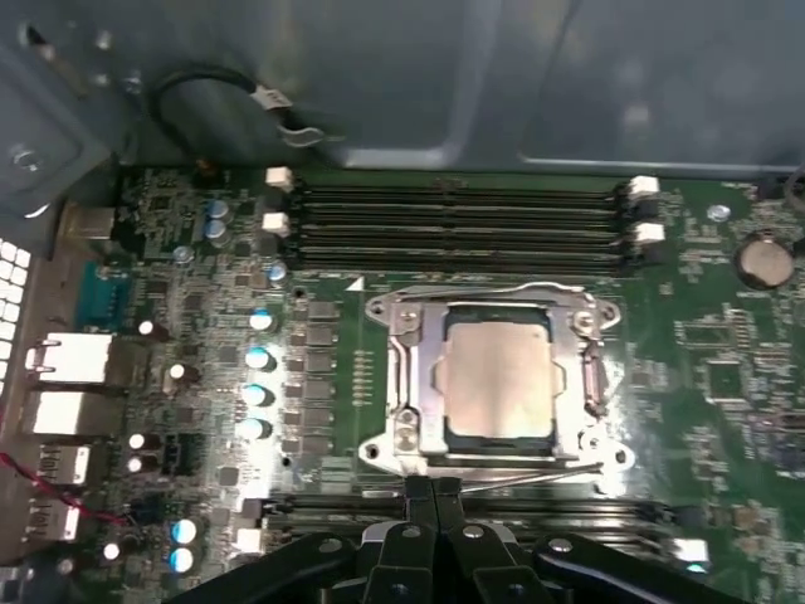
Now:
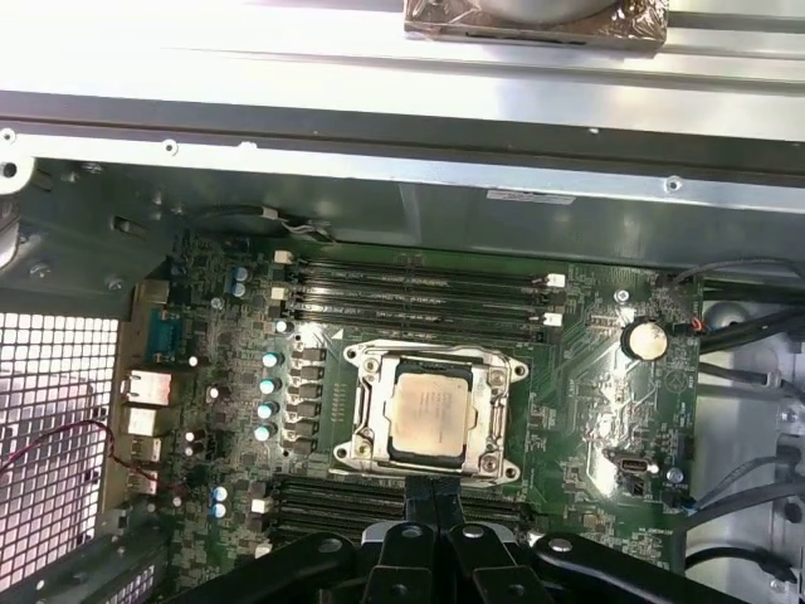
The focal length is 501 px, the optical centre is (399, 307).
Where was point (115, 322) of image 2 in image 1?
[25, 255]
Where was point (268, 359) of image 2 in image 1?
[259, 318]
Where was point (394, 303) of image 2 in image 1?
[431, 237]
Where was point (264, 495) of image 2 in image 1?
[258, 521]
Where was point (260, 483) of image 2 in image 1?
[252, 502]
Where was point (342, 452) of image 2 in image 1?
[373, 450]
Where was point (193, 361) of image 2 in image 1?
[145, 328]
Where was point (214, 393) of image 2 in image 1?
[177, 371]
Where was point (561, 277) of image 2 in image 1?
[652, 179]
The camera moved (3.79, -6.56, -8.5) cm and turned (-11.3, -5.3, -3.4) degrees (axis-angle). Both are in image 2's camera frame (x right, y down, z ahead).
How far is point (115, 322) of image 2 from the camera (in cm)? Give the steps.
In image 1: (25, 255)
Lens distortion: small
With the camera's turn undone = (25, 255) rotated by (11.3, 5.3, 3.4) degrees = (85, 137)
Parallax in y = 137 - 322 = -185 px
Pixels from centre = 137 - 307 = -170 px
Depth = (focal length * move down - pixels from centre * move ahead) / parallax = (501 * (-6.56) - (-170) * (-8.5)) / (-185) = (-3286.56 - 1445) / (-185) = -4731.56 / (-185) = 25.6 cm
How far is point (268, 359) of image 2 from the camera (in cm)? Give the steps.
In image 1: (259, 318)
Lens distortion: small
With the camera's turn undone = (259, 318) rotated by (11.3, 5.3, 3.4) degrees = (309, 212)
Parallax in y = 212 - 359 = -147 px
Pixels from centre = 212 - 307 = -95 px
Depth = (focal length * move down - pixels from centre * move ahead) / parallax = (501 * (-6.56) - (-95) * (-8.5)) / (-147) = (-3286.56 - 807.5) / (-147) = -4094.06 / (-147) = 27.9 cm
